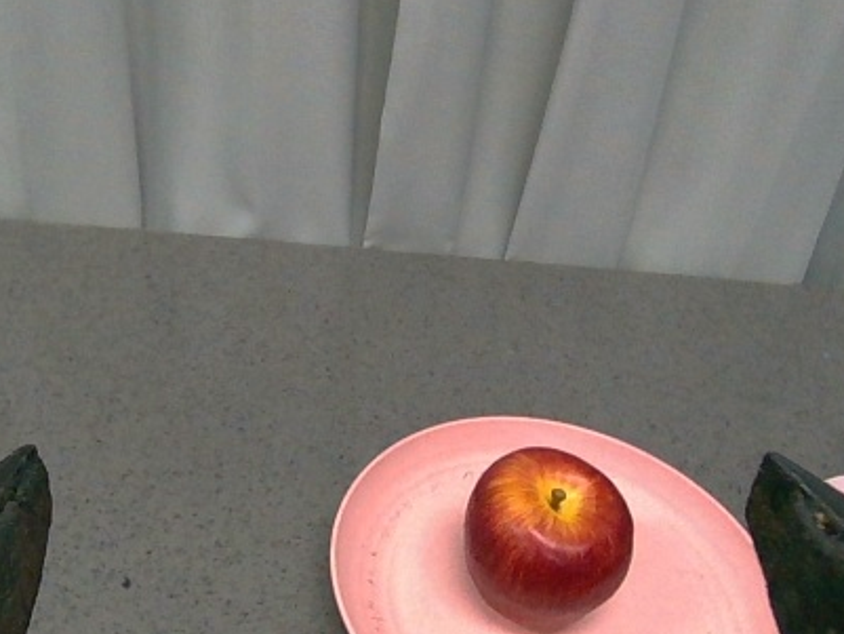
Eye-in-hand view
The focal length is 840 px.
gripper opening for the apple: 3 inches.
